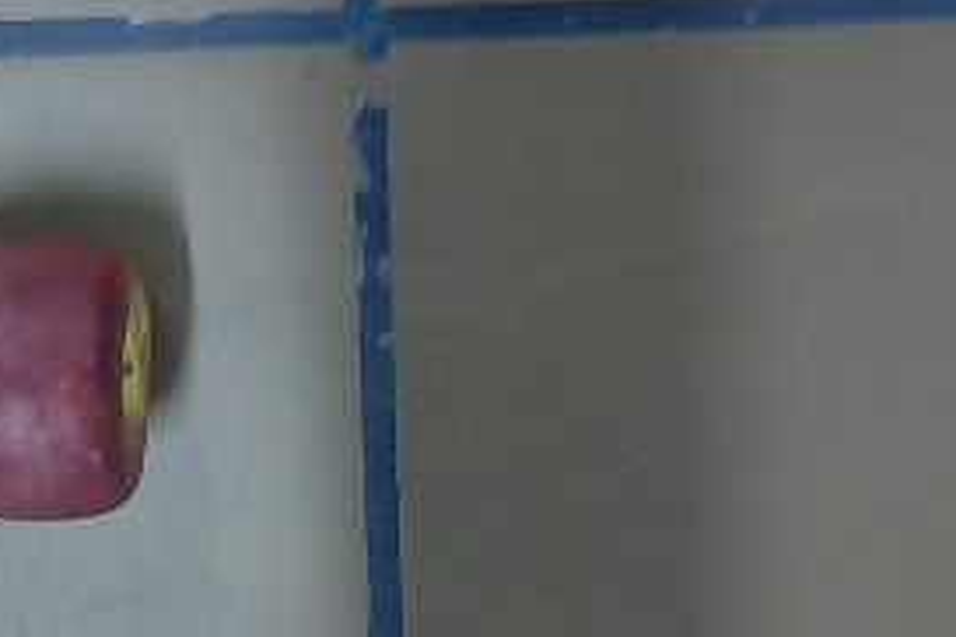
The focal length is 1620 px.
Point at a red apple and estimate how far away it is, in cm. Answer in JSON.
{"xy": [1, 376], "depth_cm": 39.8}
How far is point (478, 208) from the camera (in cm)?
45.3
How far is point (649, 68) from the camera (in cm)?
44.4
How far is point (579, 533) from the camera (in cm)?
47.3
